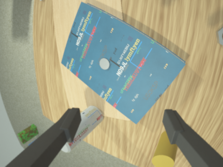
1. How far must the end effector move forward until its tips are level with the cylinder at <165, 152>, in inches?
I'd say 2.6 in.
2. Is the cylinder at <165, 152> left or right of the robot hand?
From what I can see, right.
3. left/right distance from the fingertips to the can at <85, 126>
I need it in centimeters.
It comes to 8.1 cm to the left.
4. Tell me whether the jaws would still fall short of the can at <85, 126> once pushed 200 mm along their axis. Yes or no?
no
